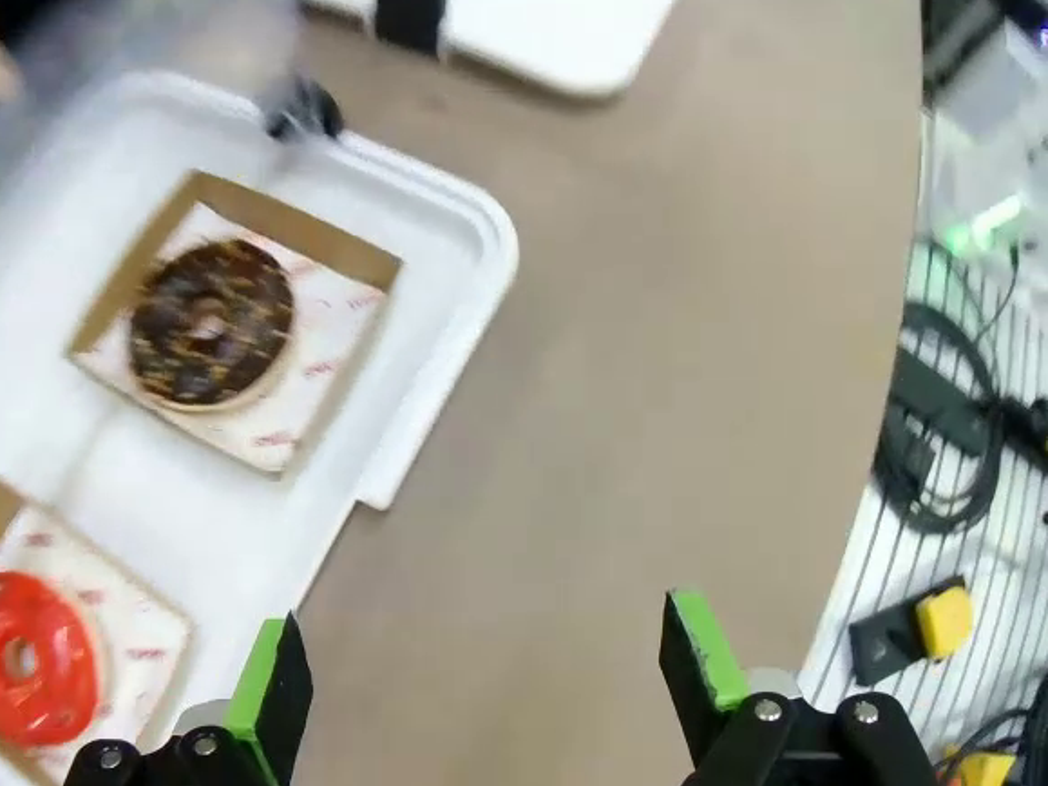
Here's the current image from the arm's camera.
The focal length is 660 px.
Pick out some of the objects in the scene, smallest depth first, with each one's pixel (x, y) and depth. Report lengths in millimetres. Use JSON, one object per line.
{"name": "chocolate donut", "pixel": [214, 319], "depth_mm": 309}
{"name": "cardboard box", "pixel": [366, 265], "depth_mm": 341}
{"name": "coiled black cable", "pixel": [907, 495], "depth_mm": 494}

